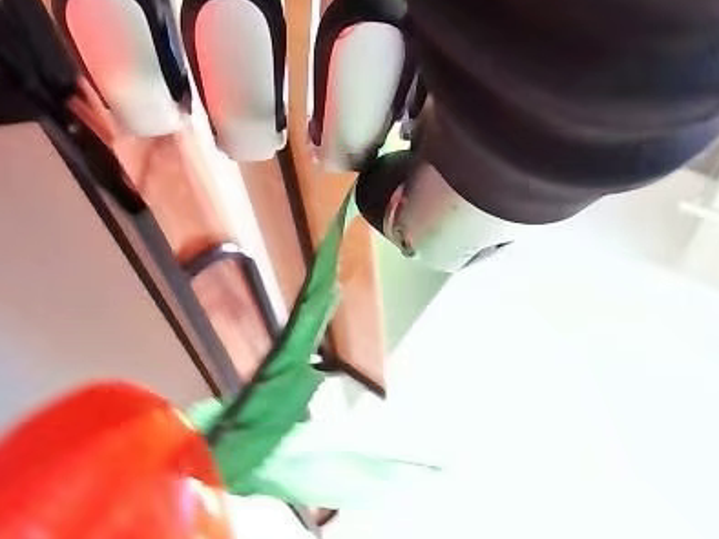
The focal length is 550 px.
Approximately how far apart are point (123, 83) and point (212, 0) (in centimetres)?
2.6

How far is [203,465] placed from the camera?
0.468ft

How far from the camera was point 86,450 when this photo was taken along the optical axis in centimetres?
12.1

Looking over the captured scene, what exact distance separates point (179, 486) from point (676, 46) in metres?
0.13

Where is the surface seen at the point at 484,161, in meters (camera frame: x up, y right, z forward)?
(0.017, 0.019, 0.086)

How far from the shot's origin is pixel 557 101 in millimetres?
67

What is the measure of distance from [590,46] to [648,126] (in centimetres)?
1.4

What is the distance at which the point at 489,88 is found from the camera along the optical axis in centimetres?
7.2

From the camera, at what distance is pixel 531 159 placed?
7.9cm

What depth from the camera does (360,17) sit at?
10.1cm

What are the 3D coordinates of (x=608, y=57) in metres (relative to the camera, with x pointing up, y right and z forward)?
(0.023, 0.027, 0.061)

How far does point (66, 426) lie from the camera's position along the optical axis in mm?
125

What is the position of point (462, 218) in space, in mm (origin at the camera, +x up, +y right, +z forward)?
(10, 19, 104)

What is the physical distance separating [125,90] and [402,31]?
58mm

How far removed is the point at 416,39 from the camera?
3.32 inches

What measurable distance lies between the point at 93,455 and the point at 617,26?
0.12 metres

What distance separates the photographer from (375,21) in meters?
0.10
